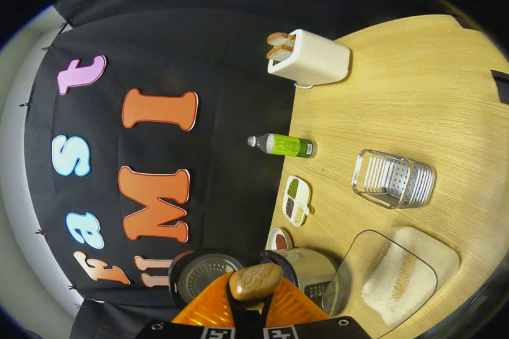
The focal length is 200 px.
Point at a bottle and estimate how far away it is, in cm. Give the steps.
Pixel: (283, 144)
Endpoints: (247, 141), (313, 148)
Size in pixels = √((313 − 247)² + (148 − 141)²) = 66 px
Actual size ≈ 20.0 cm
Distance = focal length × actual size / size in pixels = 200 × 20.0 / 66 = 60.6 cm
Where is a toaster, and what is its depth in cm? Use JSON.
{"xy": [310, 59], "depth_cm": 35.7}
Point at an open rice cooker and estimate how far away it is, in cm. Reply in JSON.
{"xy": [304, 269], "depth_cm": 35.9}
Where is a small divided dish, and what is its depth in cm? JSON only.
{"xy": [296, 201], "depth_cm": 66.9}
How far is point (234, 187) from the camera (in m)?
0.86
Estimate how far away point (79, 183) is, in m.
0.68
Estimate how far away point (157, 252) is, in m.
0.87
